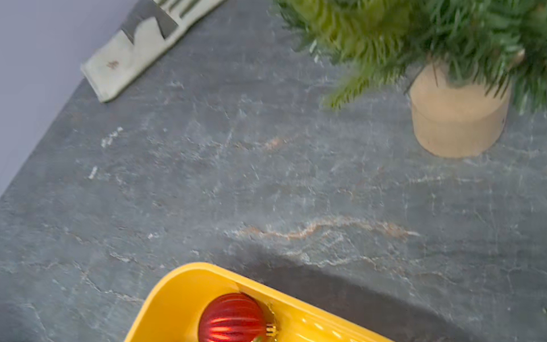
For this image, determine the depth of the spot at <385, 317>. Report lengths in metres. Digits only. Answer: 0.300
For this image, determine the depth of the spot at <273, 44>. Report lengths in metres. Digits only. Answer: 0.521
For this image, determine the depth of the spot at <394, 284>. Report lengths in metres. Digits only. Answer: 0.310
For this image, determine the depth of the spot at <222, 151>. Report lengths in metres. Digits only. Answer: 0.462
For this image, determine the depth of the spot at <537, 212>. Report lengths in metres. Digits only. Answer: 0.298
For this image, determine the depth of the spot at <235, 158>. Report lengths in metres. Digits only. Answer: 0.448
